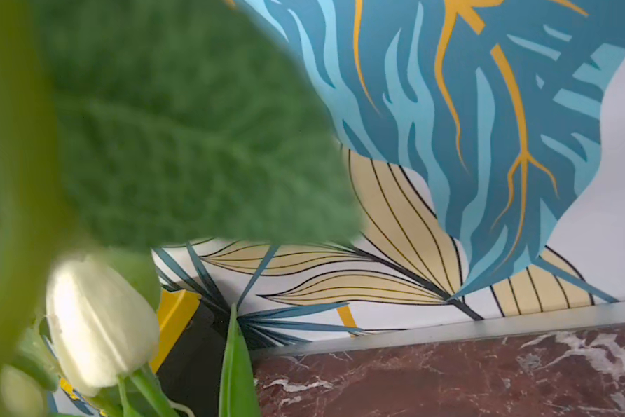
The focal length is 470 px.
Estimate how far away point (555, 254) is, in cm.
37.8
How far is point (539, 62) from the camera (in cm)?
29.0
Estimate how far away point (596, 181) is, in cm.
32.3
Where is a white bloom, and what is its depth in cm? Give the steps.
Pixel: (101, 318)
Opposite edges: (51, 338), (143, 298)
Size in pixels = √((143 - 51)² + (338 - 298)²) = 100 px
Real size ≈ 3.1 cm
Distance from the camera = focal length × real size / size in pixels = 470 × 3.1 / 100 = 14.6 cm
